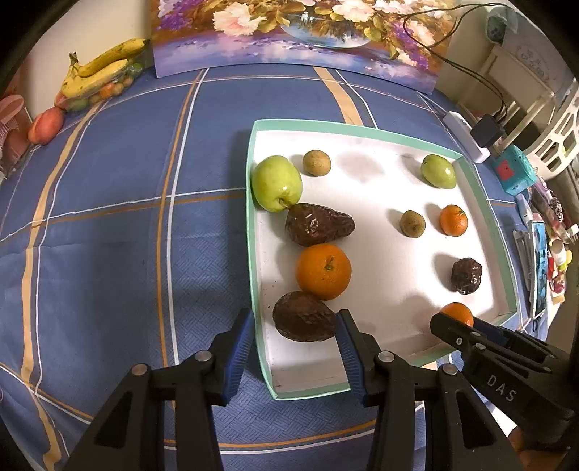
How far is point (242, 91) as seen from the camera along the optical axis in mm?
238

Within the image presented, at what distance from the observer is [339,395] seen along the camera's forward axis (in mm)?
138

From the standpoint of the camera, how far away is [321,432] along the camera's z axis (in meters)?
0.12

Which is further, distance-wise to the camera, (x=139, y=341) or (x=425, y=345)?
(x=425, y=345)

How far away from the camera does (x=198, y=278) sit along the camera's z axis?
157mm

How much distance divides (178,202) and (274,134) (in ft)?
0.37

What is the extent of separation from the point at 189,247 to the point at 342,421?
0.18m

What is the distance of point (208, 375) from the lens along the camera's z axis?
6.5 cm

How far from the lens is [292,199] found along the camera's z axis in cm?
15.7

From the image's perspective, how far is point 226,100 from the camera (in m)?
0.23

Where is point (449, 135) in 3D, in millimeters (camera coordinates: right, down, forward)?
(294, -223, 294)

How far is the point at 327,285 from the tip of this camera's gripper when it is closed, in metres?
0.03

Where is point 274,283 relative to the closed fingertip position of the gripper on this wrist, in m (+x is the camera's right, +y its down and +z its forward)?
(-0.013, -0.013, 0.032)

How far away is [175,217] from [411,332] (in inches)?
8.91

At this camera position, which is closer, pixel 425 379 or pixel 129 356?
pixel 425 379

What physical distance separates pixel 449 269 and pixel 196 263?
0.792ft

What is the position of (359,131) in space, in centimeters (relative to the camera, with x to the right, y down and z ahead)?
(7.2, -13.2, 20.5)

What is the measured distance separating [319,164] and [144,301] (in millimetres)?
186

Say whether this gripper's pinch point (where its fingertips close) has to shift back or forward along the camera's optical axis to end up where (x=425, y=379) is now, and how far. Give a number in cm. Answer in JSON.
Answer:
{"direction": "back", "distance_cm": 6.8}

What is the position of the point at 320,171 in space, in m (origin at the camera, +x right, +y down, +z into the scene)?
(0.024, -0.074, 0.186)

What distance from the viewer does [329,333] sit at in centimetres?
13.4

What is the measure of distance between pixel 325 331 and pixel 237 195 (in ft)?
0.43

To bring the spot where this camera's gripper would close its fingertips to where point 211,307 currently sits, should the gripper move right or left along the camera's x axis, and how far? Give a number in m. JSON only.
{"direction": "left", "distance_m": 0.060}

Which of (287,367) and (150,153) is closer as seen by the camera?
(287,367)

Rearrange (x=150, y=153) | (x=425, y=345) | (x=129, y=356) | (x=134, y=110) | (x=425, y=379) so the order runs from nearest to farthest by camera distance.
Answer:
1. (x=425, y=379)
2. (x=129, y=356)
3. (x=425, y=345)
4. (x=150, y=153)
5. (x=134, y=110)

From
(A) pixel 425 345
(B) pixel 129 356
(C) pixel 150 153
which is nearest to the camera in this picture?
(B) pixel 129 356

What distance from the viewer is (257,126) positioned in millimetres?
185
